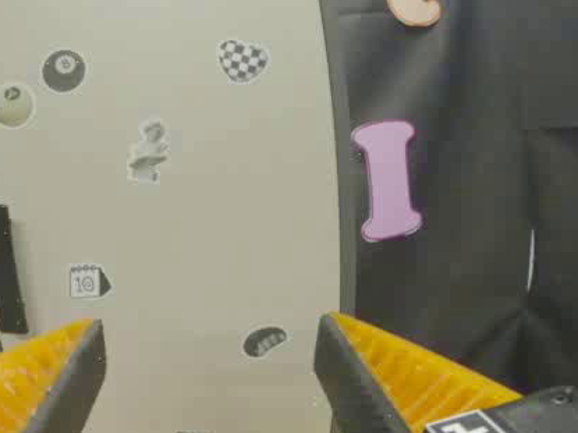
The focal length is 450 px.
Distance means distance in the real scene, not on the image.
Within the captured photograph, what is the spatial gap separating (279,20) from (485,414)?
39.8 centimetres

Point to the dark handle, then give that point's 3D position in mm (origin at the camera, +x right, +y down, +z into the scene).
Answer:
[3,269], at (-278, 72, 382)

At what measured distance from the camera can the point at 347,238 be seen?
438mm

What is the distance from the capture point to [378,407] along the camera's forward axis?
10.4 centimetres

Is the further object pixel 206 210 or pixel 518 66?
pixel 518 66

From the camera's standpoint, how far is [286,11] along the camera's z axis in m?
0.381

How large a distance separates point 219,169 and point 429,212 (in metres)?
0.888

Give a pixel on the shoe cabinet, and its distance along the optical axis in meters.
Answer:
(156, 197), 0.401 meters

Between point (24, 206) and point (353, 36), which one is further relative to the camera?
point (353, 36)

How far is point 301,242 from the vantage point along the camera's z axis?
433 millimetres

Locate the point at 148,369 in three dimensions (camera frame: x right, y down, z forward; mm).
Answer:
(-140, 194, 441)

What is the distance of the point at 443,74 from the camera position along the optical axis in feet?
3.565

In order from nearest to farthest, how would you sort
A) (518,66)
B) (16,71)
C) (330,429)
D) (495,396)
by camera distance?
(495,396), (16,71), (330,429), (518,66)

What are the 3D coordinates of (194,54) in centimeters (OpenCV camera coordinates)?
(-8.3, -16.8, 37.6)

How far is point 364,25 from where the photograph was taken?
3.376 feet

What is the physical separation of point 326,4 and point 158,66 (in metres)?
0.177

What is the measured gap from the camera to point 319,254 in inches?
17.24

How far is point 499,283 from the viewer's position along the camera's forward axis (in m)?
1.158

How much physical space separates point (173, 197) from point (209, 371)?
8.68 inches
